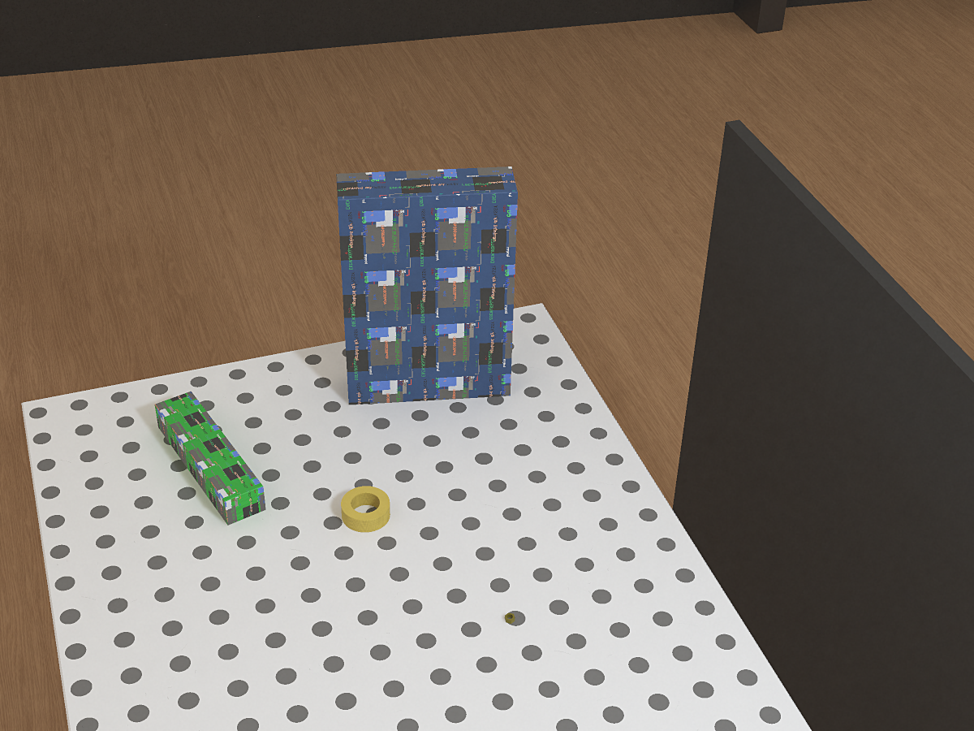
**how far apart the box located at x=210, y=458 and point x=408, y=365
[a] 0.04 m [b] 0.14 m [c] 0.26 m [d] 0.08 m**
c

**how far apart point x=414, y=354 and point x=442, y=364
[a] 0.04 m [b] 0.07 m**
a

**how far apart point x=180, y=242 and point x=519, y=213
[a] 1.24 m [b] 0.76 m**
b

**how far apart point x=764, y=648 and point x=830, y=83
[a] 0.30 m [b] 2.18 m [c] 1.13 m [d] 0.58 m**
b

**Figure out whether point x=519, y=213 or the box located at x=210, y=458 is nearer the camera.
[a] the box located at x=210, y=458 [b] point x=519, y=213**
a

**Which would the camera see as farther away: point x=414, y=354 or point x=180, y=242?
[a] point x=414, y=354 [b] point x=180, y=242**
b

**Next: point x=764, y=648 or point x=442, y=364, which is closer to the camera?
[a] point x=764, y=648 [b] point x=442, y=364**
b

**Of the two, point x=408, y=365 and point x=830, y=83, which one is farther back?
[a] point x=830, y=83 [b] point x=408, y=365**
a

